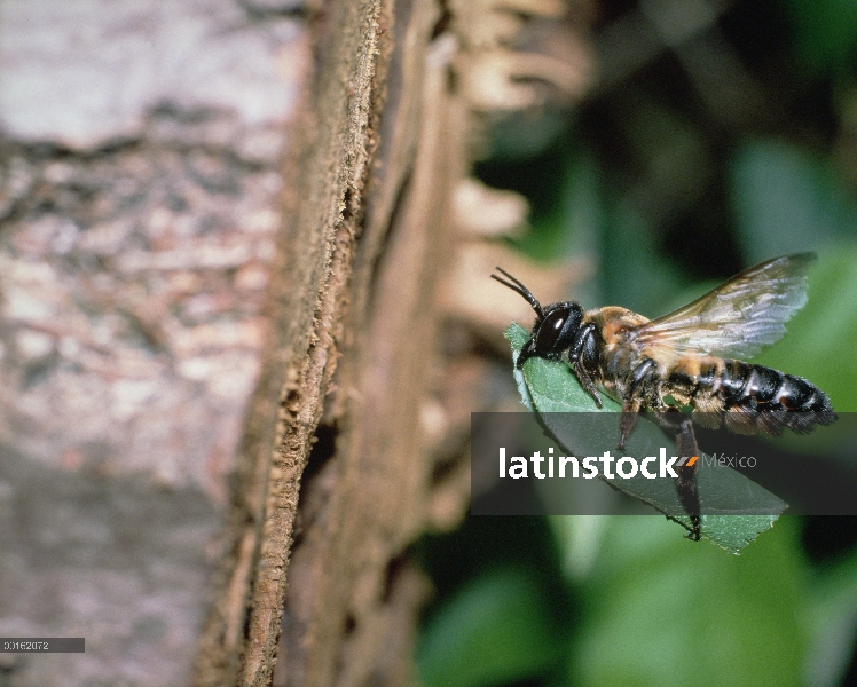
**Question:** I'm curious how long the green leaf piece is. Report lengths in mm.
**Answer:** 14

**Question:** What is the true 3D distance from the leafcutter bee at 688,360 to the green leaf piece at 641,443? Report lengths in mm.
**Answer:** 9

